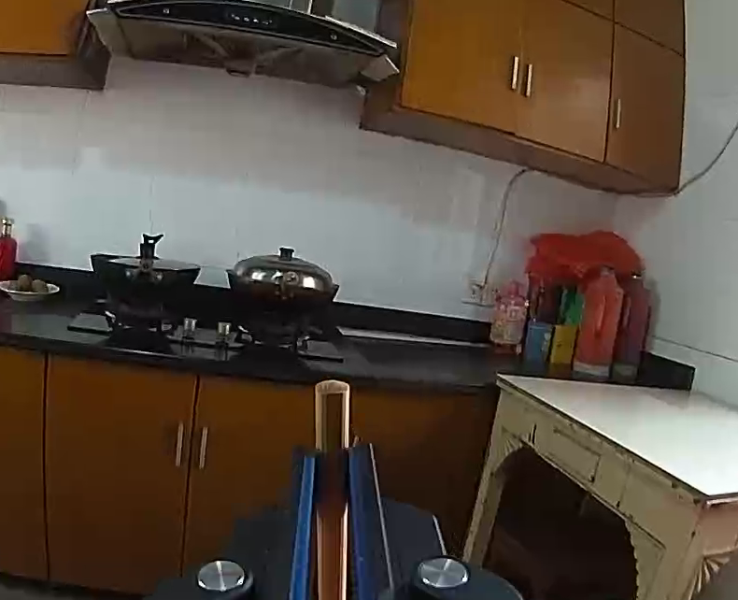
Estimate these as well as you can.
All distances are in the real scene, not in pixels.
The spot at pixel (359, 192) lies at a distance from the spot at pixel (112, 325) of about 3.1 ft.
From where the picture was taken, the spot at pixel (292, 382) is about 4.5 ft away.
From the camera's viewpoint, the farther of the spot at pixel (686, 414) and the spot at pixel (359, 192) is the spot at pixel (359, 192).
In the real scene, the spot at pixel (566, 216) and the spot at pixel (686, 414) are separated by 3.5 ft, point to point.
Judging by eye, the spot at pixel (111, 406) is 4.1 ft from the camera.
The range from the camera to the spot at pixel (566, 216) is 7.1 ft.
